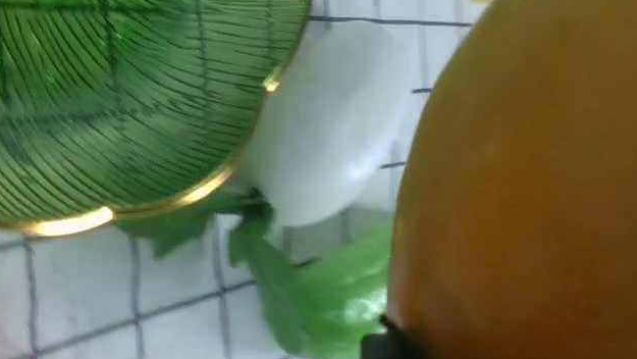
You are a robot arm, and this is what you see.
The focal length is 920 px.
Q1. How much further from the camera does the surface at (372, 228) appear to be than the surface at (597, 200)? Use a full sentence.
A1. The depth offset of the surface at (372, 228) relative to the surface at (597, 200) is 14.9 inches.

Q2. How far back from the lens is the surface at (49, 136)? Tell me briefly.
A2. The depth of the surface at (49, 136) is 12.2 inches.

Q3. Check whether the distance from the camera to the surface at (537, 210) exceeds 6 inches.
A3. No.

